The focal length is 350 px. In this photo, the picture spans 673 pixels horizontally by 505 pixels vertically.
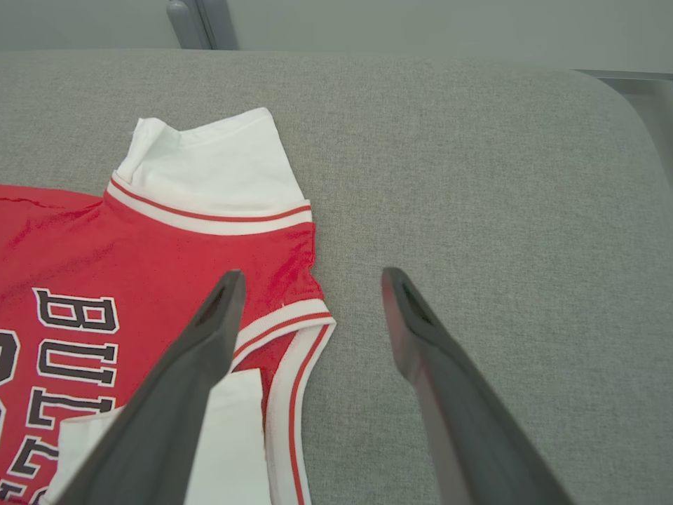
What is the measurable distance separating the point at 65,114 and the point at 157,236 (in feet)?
0.577

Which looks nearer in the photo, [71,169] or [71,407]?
[71,407]

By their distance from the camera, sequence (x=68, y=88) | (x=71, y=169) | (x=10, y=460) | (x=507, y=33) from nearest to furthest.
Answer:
(x=10, y=460) → (x=71, y=169) → (x=68, y=88) → (x=507, y=33)

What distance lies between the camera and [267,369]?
21.6 centimetres

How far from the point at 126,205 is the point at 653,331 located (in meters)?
0.376

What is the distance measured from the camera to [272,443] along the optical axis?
0.206 meters

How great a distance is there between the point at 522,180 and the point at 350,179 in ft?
0.432

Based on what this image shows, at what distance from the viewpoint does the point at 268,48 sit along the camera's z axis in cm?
63.9

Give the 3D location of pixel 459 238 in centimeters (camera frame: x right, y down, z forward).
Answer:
(8.9, -1.0, 26.1)

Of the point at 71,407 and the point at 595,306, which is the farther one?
the point at 595,306

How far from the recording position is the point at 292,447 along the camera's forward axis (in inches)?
8.26

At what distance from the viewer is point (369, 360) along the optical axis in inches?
9.07

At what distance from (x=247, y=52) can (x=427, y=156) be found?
20.7 centimetres

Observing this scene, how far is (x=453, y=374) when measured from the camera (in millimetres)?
72

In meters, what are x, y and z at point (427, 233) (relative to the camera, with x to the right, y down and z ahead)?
(0.066, -0.014, 0.261)

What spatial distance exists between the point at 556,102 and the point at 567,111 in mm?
13

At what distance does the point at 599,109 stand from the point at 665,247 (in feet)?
0.434

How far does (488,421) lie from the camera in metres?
0.064

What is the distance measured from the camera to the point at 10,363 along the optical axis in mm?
212

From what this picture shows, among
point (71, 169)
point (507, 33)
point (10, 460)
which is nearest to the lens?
point (10, 460)

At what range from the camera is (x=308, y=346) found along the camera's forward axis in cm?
22.1

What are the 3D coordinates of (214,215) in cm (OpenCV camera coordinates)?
(-8.6, -2.6, 23.8)

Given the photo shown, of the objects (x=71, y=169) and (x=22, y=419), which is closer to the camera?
(x=22, y=419)
